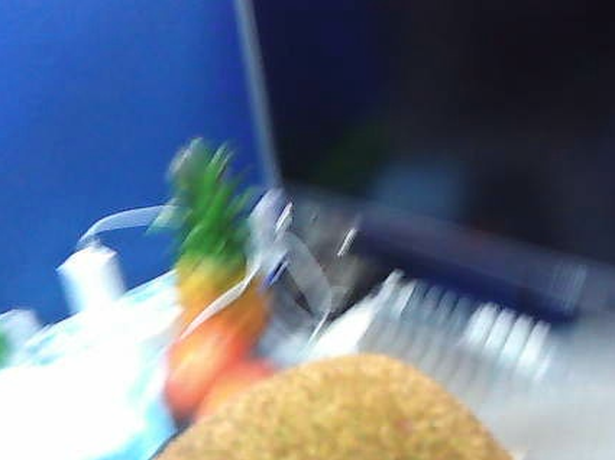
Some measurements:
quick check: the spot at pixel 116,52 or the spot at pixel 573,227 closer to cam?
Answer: Closer: the spot at pixel 573,227
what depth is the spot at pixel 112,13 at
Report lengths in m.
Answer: About 0.707m.
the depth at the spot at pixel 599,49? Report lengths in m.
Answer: 0.374m.
